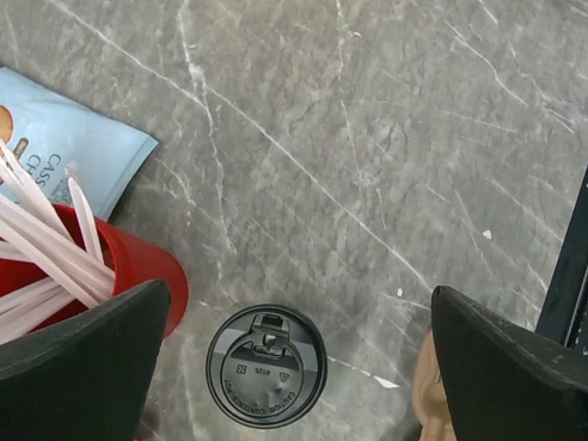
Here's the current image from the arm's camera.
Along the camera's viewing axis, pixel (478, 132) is 48.8 centimeters out.
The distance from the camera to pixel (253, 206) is 49.1 centimeters.
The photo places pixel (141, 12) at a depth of 56.2 centimeters.
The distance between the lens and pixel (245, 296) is 46.9 centimeters.
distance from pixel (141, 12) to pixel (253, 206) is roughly 27.5 centimeters
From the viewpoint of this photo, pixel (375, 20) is 53.2 centimeters away.
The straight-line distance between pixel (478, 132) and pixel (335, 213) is 17.5 centimeters.
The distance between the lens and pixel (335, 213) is 48.1 centimeters.
